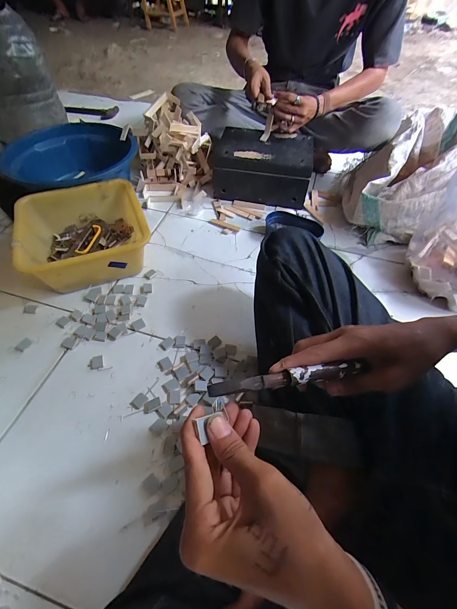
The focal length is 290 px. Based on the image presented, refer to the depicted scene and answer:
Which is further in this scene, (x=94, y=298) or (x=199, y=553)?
(x=94, y=298)

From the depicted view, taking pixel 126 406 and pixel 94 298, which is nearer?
pixel 126 406

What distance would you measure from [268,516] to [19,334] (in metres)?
0.630

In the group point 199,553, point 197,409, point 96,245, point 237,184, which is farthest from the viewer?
point 237,184

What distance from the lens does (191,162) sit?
911 millimetres

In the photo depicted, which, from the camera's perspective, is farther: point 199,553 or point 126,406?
point 126,406

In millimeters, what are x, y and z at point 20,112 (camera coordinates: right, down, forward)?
(-690, -636, 970)

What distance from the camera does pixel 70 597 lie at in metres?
0.371

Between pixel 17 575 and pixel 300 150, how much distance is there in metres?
1.030

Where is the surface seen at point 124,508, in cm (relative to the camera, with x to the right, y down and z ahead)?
(-15.3, 30.2, 43.3)

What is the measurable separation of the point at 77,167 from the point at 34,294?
488mm

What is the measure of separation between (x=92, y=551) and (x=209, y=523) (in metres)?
0.345

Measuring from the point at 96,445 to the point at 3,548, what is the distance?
0.520 feet

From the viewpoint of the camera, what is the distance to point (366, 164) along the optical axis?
87.1cm

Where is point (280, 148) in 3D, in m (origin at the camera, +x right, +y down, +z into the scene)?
(0.150, -0.448, 0.843)

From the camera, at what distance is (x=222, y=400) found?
0.529m

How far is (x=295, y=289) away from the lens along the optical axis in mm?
477

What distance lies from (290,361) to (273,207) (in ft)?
2.344

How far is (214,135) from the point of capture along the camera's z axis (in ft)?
3.138

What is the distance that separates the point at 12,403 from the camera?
0.521 meters

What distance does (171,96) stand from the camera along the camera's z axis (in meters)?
0.835

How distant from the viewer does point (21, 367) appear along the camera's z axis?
0.561m

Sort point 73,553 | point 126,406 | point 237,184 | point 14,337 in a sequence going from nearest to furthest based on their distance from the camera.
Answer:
point 73,553 < point 126,406 < point 14,337 < point 237,184
